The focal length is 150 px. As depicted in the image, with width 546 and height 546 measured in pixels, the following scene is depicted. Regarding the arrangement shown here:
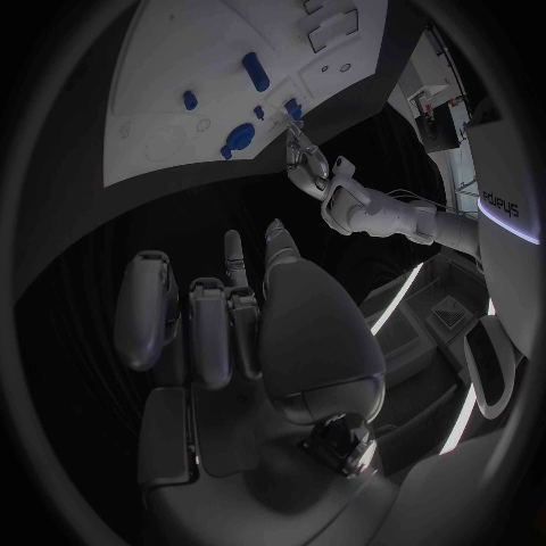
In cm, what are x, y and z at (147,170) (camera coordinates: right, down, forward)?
(-20.0, -13.4, 17.9)

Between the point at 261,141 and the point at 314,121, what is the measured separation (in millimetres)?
184

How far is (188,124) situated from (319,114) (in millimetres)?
363

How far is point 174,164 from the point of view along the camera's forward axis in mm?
221

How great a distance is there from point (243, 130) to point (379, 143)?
129.1 centimetres

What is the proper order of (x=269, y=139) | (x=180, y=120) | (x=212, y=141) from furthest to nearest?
1. (x=269, y=139)
2. (x=212, y=141)
3. (x=180, y=120)

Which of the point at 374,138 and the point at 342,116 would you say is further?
the point at 374,138

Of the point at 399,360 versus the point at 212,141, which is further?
the point at 399,360

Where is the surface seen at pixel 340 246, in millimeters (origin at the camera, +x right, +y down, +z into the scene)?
(540, -161, 1080)

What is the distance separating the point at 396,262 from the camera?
107.0 centimetres

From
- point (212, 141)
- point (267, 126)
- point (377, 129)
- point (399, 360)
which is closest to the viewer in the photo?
point (212, 141)

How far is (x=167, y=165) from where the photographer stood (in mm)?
209

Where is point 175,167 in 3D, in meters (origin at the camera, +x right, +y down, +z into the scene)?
(-0.181, -0.162, 0.234)

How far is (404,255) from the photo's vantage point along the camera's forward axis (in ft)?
3.443

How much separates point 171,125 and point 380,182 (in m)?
1.358

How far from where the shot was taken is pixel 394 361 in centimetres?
149.2

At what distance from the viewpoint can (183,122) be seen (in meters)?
0.151

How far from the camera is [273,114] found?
0.828ft

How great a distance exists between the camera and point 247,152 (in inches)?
14.54

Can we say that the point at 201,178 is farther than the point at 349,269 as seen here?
No

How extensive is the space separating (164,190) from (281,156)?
0.467 m

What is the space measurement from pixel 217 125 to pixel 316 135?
474 mm

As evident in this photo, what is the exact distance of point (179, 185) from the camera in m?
0.305
